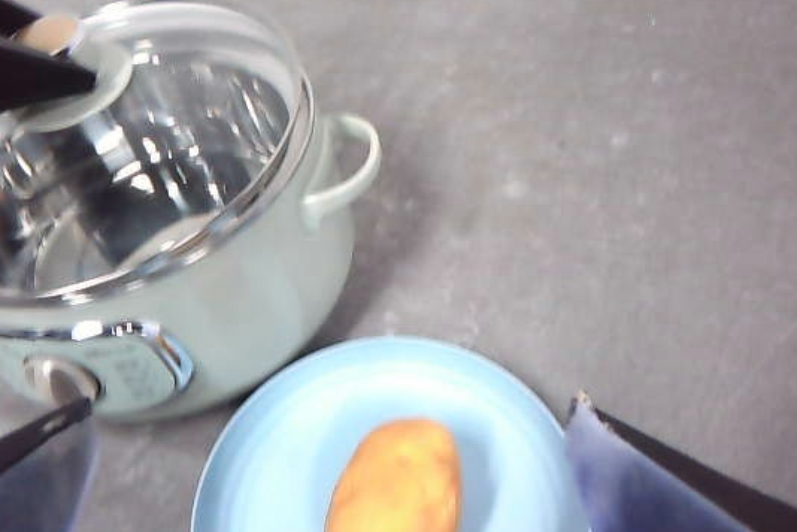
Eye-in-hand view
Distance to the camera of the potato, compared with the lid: closer.
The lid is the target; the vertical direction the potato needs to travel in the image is up.
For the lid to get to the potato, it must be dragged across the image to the right.
